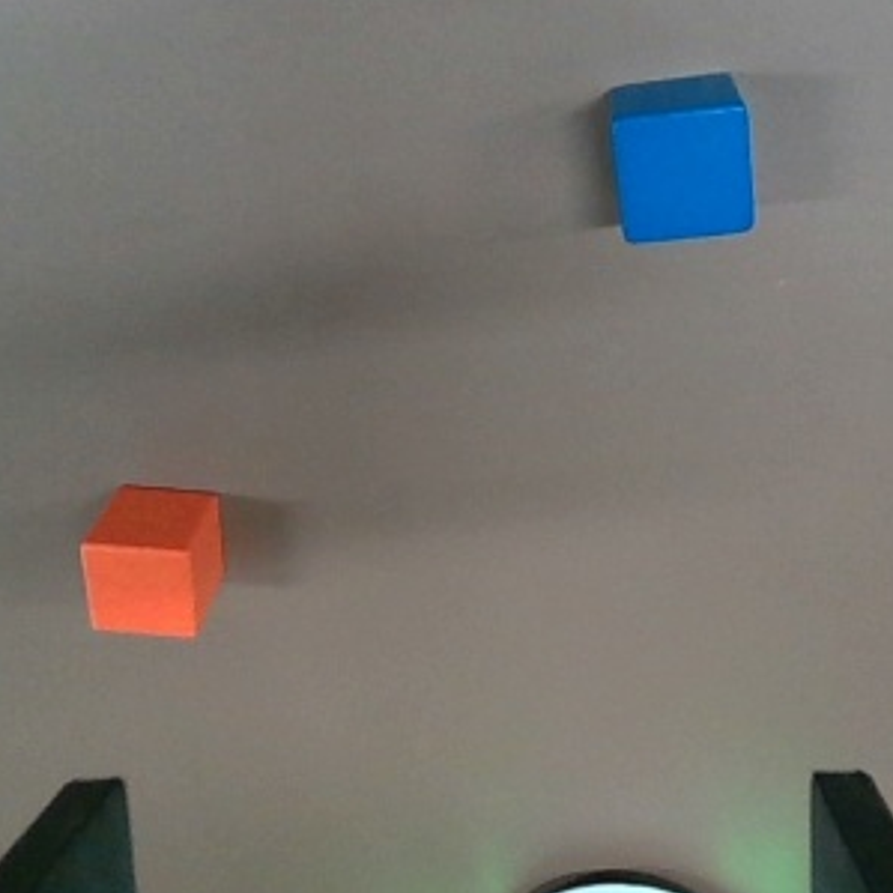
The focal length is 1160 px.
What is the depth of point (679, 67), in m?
0.46
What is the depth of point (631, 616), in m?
0.58
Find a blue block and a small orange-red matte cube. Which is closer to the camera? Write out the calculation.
Blue block: pixel (682, 129), depth ≈ 42.0 cm
Small orange-red matte cube: pixel (153, 554), depth ≈ 51.4 cm
Comparison: 42.0 < 51.4
Closer: blue block
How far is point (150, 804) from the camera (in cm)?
65.4
